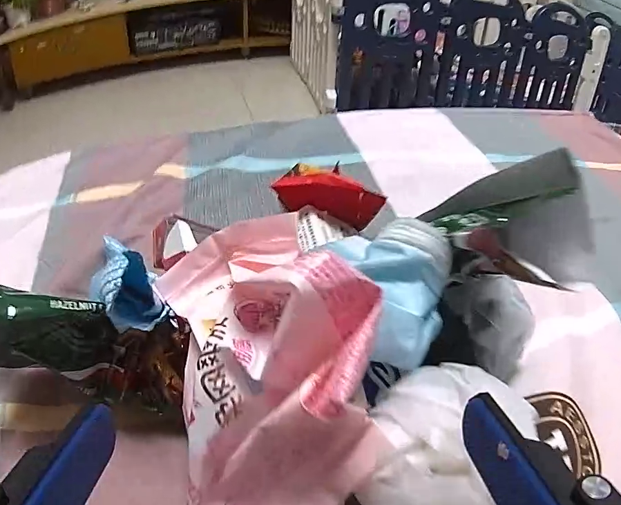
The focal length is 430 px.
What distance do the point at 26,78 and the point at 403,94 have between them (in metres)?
1.772

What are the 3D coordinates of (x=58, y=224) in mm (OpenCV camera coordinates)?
(-194, -25, 287)

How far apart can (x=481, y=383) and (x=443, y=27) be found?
146.0cm

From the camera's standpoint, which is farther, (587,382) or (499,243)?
(587,382)

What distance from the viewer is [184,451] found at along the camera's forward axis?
0.174 m

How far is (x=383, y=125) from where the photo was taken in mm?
425

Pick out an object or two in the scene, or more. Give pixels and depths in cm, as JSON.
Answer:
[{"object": "white wadded plastic bag", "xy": [430, 474], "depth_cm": 12.1}, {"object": "green foil snack wrapper", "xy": [56, 329], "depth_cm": 14.4}, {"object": "crumpled pink plastic bag", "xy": [278, 385], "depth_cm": 11.8}, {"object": "red packet", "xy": [326, 195], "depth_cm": 25.0}]

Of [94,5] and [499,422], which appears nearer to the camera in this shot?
[499,422]

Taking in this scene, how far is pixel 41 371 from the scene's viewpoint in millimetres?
191

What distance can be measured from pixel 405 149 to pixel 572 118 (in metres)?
0.328

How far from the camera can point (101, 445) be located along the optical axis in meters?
0.091

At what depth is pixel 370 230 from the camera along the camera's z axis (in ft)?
0.964

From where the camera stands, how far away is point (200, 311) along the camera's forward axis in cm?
14.3

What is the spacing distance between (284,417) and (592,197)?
39.2cm

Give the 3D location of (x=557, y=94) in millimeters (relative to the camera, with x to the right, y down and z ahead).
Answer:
(1077, -699, 1537)

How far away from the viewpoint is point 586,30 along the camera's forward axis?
4.361 feet

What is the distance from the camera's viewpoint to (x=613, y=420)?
18.6cm
